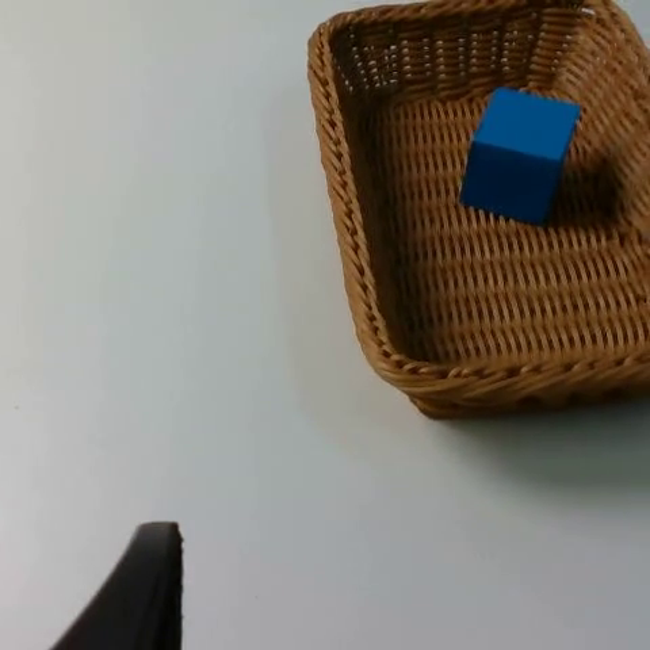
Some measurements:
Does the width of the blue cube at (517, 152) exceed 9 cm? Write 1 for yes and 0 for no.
0

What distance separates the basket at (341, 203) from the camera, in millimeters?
445 mm.

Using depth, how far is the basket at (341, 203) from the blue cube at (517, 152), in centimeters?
10.3 cm.

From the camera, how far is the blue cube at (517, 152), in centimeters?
45.7 cm.

